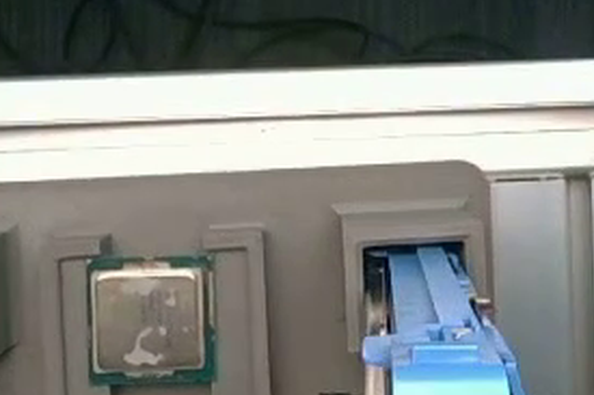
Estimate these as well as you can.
width of the processor chip? A rough figure will do.
The processor chip measures 35 millimetres across.
what depth is the processor chip at
A rough figure will do.
From the viewpoint of this photo, the processor chip is 250 millimetres away.
